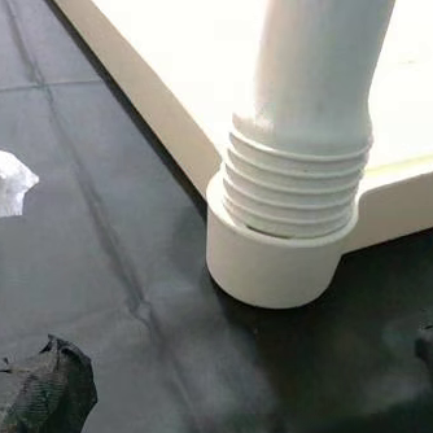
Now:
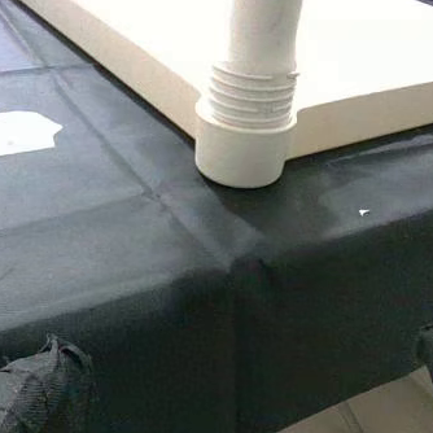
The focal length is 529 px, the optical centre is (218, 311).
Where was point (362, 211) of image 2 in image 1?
out of view
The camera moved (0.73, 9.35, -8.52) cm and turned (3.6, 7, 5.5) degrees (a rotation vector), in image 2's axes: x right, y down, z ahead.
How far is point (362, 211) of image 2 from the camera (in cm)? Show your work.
In image 1: out of view, so can't triangulate
Depth by eye: about 30.4 cm
